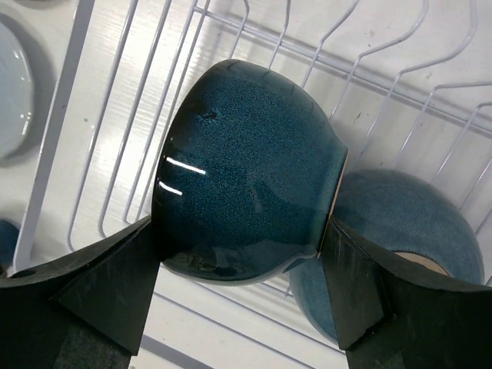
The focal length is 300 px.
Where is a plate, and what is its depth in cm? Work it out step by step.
Pixel: (16, 80)
Edges: (16, 39), (16, 148)
Apparent span = 148 − 39 = 109 px
Physical span ≈ 9.8 cm
Distance = focal length × physical span ÷ apparent span = 300 × 9.8 ÷ 109 = 27.0 cm
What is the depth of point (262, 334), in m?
0.299
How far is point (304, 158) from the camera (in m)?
0.122
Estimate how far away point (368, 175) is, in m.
0.216
